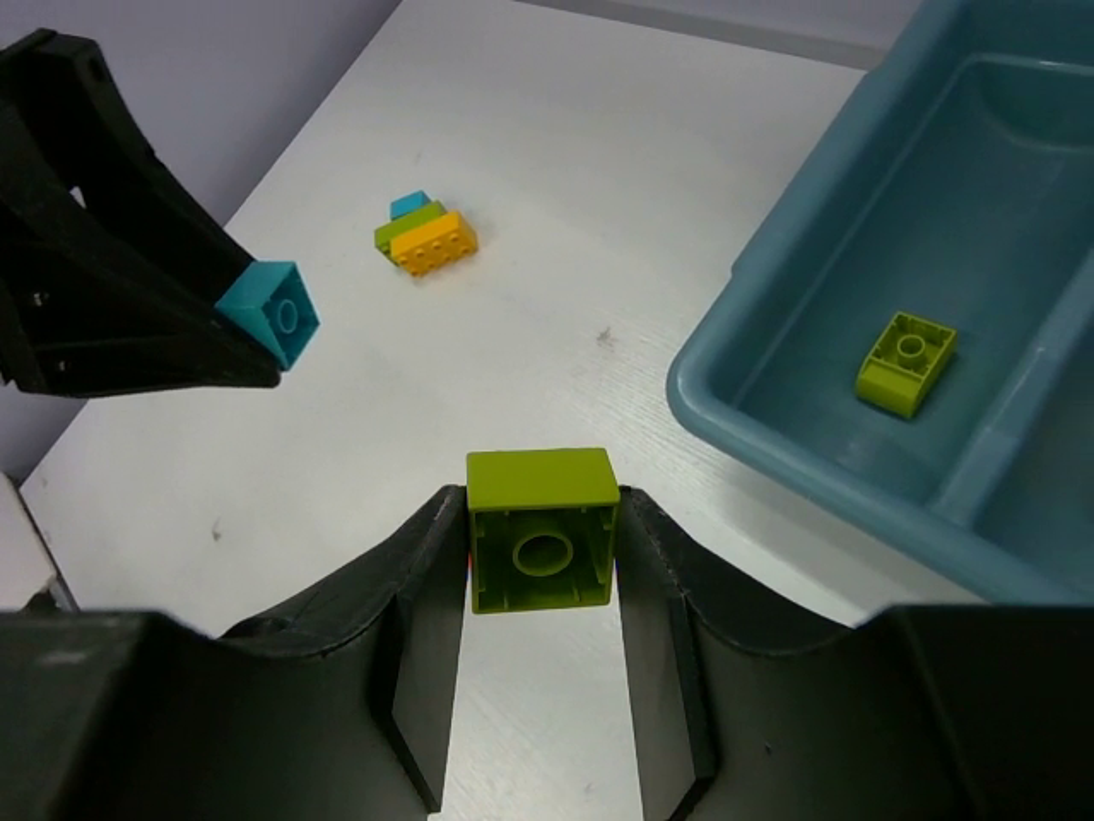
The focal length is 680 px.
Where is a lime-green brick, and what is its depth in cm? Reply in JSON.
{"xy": [544, 496], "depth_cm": 13.8}
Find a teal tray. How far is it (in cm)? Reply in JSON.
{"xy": [821, 182], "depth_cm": 33.9}
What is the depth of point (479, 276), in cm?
53.9
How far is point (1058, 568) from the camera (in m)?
0.306
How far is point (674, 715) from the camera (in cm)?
7.6
